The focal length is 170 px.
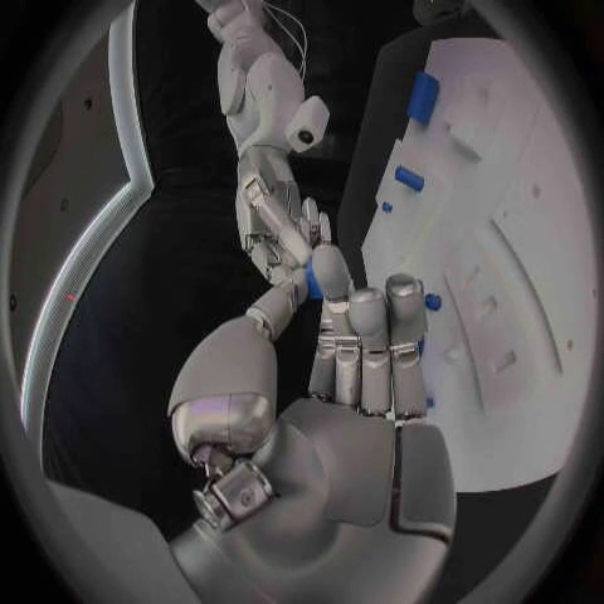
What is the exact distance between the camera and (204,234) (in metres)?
0.941

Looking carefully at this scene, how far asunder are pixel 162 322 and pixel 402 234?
0.926 metres

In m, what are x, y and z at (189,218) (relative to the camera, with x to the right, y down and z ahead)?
(-0.815, -0.473, 1.005)

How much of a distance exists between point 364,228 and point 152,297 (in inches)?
39.30

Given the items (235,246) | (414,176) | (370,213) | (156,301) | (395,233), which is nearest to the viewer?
(414,176)

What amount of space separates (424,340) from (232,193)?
1.418 metres

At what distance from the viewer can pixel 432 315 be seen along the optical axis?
158mm

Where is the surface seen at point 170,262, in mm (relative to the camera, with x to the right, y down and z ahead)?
(-780, -182, 813)

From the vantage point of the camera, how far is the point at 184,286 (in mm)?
756

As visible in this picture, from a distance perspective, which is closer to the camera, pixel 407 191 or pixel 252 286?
pixel 407 191

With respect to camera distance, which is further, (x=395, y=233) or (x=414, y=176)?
(x=395, y=233)

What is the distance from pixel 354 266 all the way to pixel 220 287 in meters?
0.633

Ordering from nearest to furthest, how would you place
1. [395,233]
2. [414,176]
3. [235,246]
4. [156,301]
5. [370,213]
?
[414,176] < [395,233] < [370,213] < [156,301] < [235,246]

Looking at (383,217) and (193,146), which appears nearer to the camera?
(383,217)

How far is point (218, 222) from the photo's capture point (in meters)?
1.005

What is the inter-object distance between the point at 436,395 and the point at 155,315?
1008 mm

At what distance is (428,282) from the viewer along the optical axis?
16.7 cm

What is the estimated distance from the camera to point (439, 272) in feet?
0.493

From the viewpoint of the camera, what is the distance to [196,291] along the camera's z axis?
754mm

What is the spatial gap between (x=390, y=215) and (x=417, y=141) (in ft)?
0.350

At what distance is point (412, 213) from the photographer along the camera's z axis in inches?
7.43

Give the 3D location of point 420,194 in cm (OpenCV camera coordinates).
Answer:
(14.4, -10.6, 16.8)

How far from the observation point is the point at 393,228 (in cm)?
24.1
